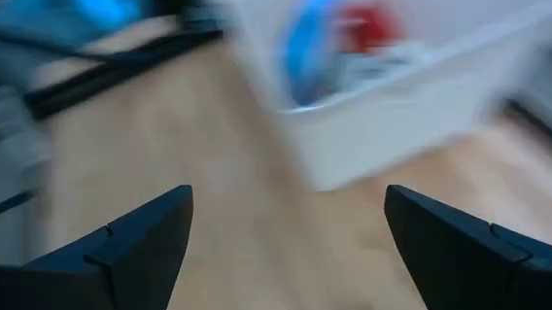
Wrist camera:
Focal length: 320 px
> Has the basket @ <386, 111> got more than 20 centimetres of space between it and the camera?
yes
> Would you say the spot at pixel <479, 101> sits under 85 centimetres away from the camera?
yes
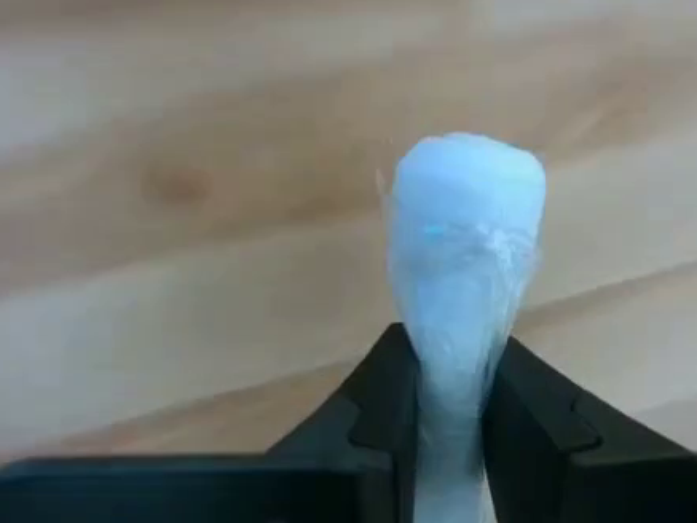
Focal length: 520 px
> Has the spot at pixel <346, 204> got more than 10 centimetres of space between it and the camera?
yes
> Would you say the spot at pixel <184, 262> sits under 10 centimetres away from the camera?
no
